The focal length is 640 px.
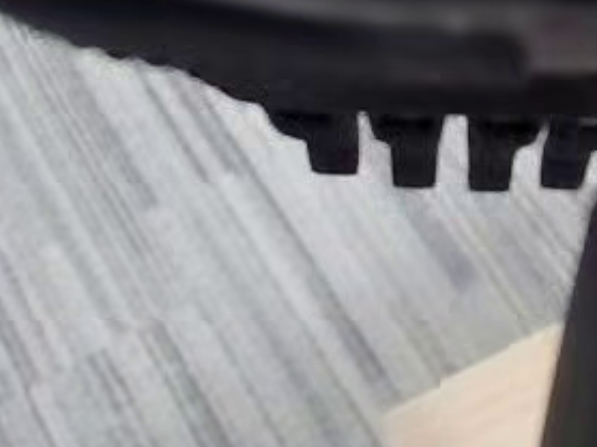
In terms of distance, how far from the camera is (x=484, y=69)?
0.198ft

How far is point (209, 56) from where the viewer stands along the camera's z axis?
0.065 m

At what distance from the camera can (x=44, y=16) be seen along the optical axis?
2.46 inches

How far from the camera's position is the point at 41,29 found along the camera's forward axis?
6.5cm

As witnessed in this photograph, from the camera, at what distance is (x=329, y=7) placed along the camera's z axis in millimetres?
55

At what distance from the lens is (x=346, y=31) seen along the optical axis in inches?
2.25

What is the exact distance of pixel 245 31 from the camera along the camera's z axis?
0.193ft

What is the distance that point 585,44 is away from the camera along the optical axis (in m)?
0.053
